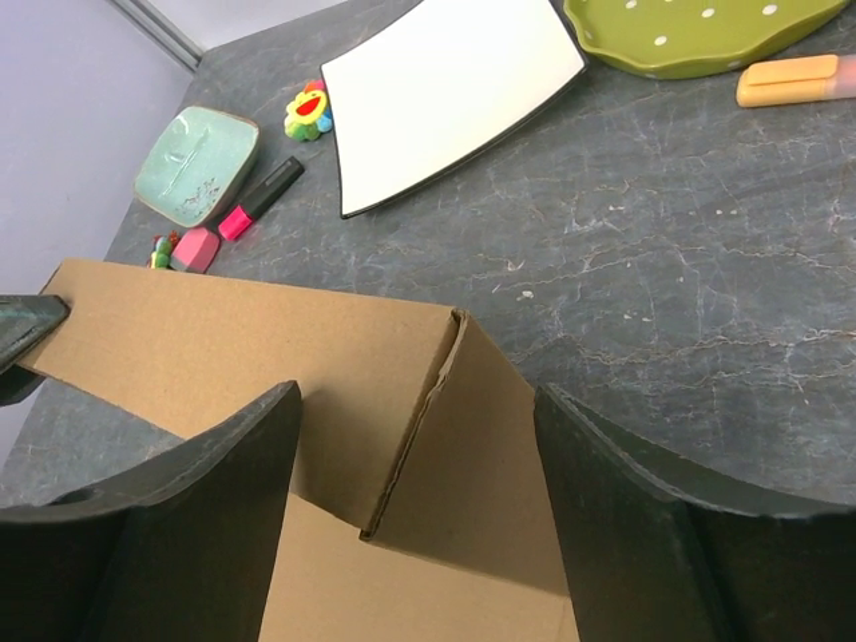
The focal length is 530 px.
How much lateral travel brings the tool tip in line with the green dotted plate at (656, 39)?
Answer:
Right by 15.7 centimeters
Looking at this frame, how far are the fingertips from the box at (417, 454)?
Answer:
2.3 centimeters
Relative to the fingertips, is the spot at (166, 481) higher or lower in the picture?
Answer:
Lower
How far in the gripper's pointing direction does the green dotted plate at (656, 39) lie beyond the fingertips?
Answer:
28.5 centimeters
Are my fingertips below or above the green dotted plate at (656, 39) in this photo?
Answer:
Below
